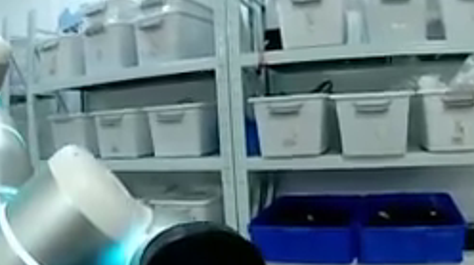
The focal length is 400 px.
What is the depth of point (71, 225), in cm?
28.4
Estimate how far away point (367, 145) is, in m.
1.433
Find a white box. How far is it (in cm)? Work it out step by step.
Pixel: (373, 121)
Edge pixels: (339, 123), (408, 123)
Apparent size = 408 - 339 = 69 px
Physical size ≈ 24.9 cm
Depth = focal length * physical size / apparent size = 400 * 24.9 / 69 = 144.3 cm
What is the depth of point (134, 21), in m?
1.709
